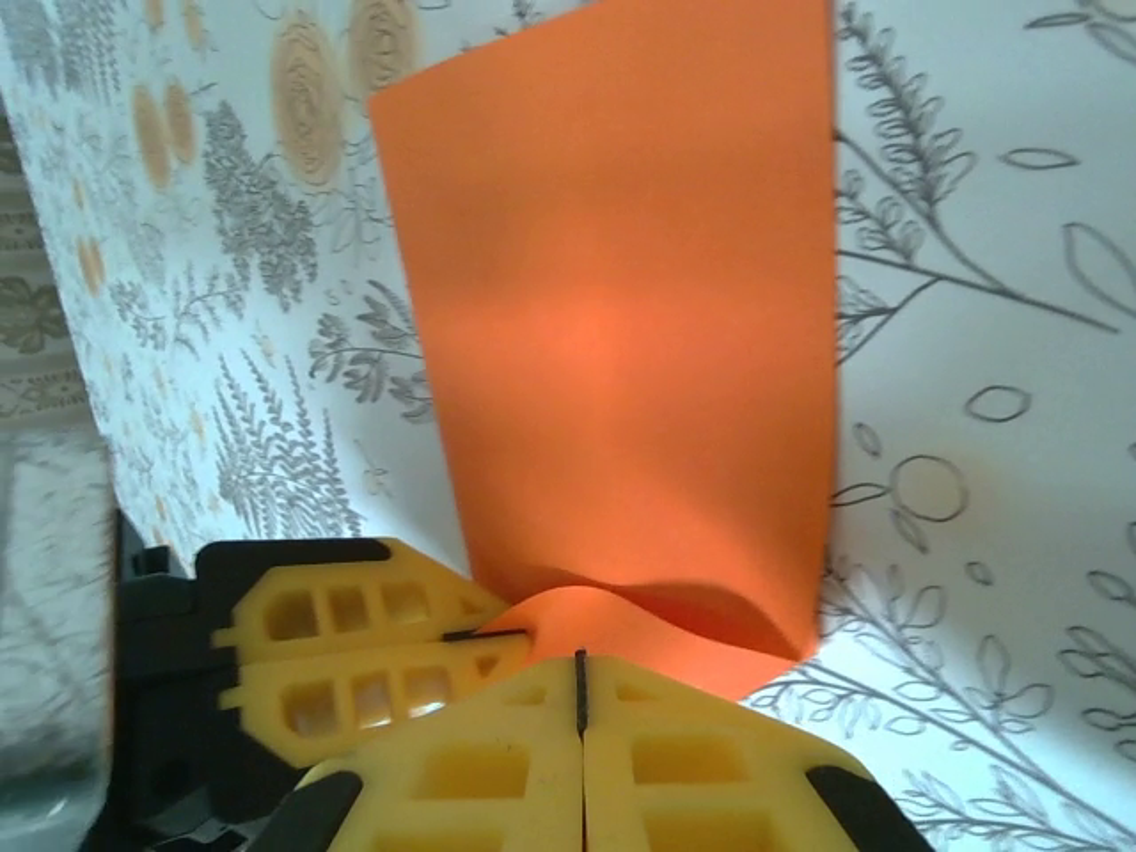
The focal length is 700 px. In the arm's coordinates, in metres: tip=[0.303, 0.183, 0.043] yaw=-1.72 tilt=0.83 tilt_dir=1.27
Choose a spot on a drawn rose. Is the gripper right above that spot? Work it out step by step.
Drawn rose: pixel (306, 87)
Spot straight below the gripper: (726, 594)
Gap right in the picture: about -0.133 m
Gap up in the picture: about 0.090 m
Picture right, in the arm's axes = (cos(yaw), sin(yaw)) = (cos(-1.72), sin(-1.72)) = (-0.149, -0.989)
Picture up, in the arm's axes = (-sin(yaw), cos(yaw)) = (0.989, -0.149)
Move = gap right * picture right + gap up * picture up = -0.133 * (-0.149, -0.989) + 0.090 * (0.989, -0.149) = (0.109, 0.118) m
Goal = tip + move = (0.303, 0.183) + (0.109, 0.118) = (0.412, 0.301) m
Length of the move = sqrt(0.109^2 + 0.118^2) = 0.161 m
Lined up (within 0.02 m)? 0.161 >= 0.02, so no
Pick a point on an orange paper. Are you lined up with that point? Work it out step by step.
Orange paper: pixel (609, 178)
Spot straight below the gripper: (726, 594)
Gap right in the picture: about -0.026 m
Gap up in the picture: about 0.065 m
Picture right, in the arm's axes = (cos(yaw), sin(yaw)) = (cos(-1.72), sin(-1.72)) = (-0.149, -0.989)
Picture up, in the arm's axes = (-sin(yaw), cos(yaw)) = (0.989, -0.149)
Move = gap right * picture right + gap up * picture up = -0.026 * (-0.149, -0.989) + 0.065 * (0.989, -0.149) = (0.068, 0.016) m
Goal = tip + move = (0.303, 0.183) + (0.068, 0.016) = (0.371, 0.199) m
Length of the move = sqrt(0.068^2 + 0.016^2) = 0.070 m
Lined up (within 0.02 m)? 0.070 >= 0.02, so no
